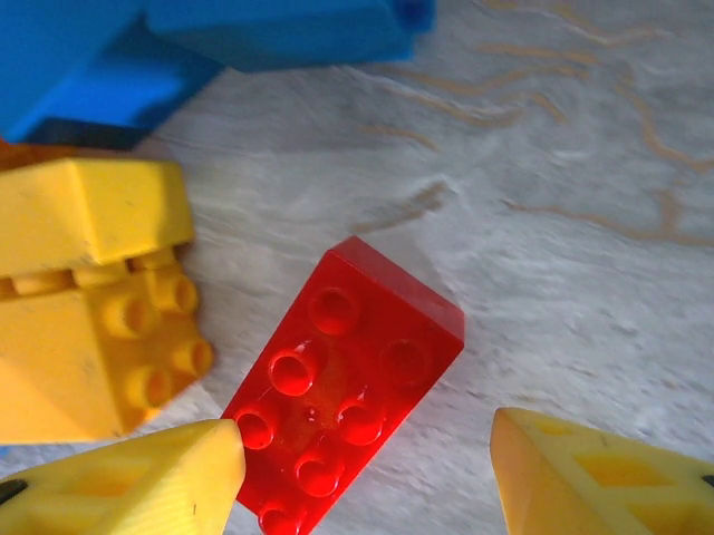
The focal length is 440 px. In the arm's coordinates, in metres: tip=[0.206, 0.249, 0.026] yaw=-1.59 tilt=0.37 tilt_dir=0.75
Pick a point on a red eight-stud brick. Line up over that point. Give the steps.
Red eight-stud brick: at (346, 385)
Where the gripper would land: (363, 432)
Error right in the picture ≈ -0.002 m
Error up in the picture ≈ 0.013 m
Picture right, in the arm's axes = (cos(yaw), sin(yaw)) = (cos(-1.59), sin(-1.59)) = (-0.019, -1.000)
Picture up, in the arm's axes = (-sin(yaw), cos(yaw)) = (1.000, -0.019)
Move = error right × picture right + error up × picture up = -0.002 × (-0.019, -1.000) + 0.013 × (1.000, -0.019) = (0.013, 0.002) m
Goal = tip + move = (0.206, 0.249) + (0.013, 0.002) = (0.219, 0.251) m
Length of the move = √(0.013² + 0.002²) = 0.013 m
Lined up before the move (within 0.02 m)? 0.013 < 0.02, so yes
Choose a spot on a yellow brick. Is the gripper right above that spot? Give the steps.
Yellow brick: at (133, 358)
Where the gripper would land: (363, 432)
Error right in the picture ≈ -0.048 m
Error up in the picture ≈ 0.017 m
Picture right, in the arm's axes = (cos(yaw), sin(yaw)) = (cos(-1.59), sin(-1.59)) = (-0.019, -1.000)
Picture up, in the arm's axes = (-sin(yaw), cos(yaw)) = (1.000, -0.019)
Move = error right × picture right + error up × picture up = -0.048 × (-0.019, -1.000) + 0.017 × (1.000, -0.019) = (0.018, 0.048) m
Goal = tip + move = (0.206, 0.249) + (0.018, 0.048) = (0.224, 0.297) m
Length of the move = √(0.018² + 0.048²) = 0.051 m
Lined up (within 0.02 m)? 0.051 ≥ 0.02, so no
